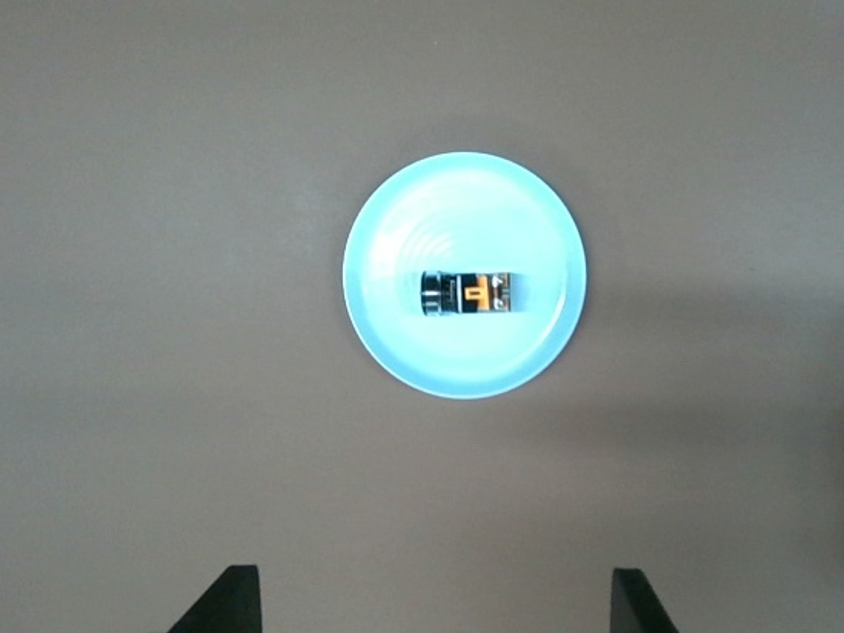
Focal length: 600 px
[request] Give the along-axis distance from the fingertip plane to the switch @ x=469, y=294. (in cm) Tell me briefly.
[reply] The along-axis distance from the fingertips to the switch @ x=469, y=294 works out to 28.3 cm.
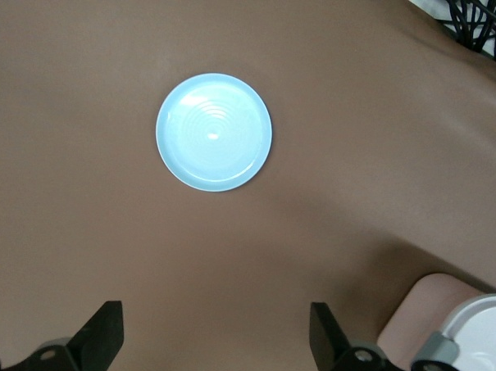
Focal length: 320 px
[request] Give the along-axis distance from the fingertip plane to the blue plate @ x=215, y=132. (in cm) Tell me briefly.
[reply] The along-axis distance from the fingertips to the blue plate @ x=215, y=132 works out to 36.7 cm.
